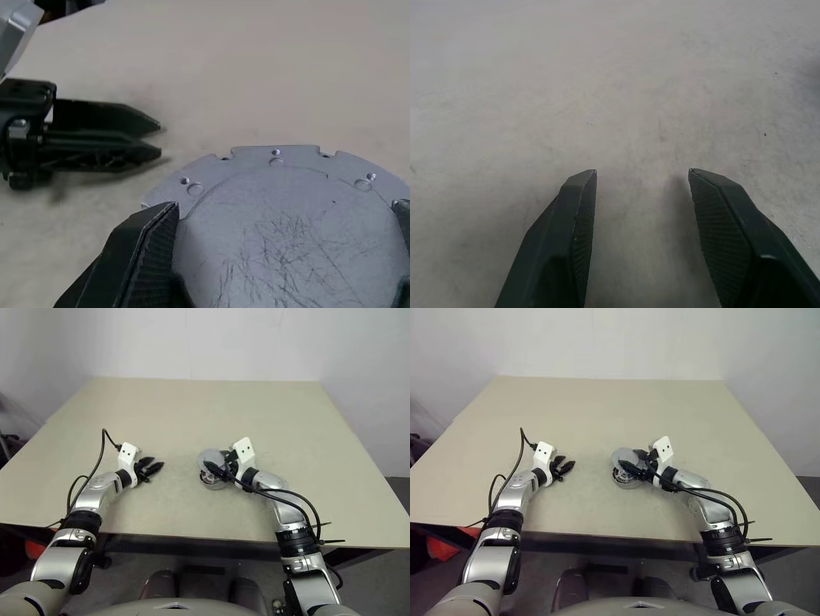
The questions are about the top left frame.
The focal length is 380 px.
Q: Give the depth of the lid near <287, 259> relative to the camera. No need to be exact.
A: About 9cm from the camera.
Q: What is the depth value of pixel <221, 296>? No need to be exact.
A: I'd estimate 9cm.
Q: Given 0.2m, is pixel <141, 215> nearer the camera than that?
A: yes
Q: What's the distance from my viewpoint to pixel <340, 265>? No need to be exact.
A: Close to 9cm.
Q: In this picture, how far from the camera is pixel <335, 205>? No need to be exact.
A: 10cm.
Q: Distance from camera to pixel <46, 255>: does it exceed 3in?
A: yes
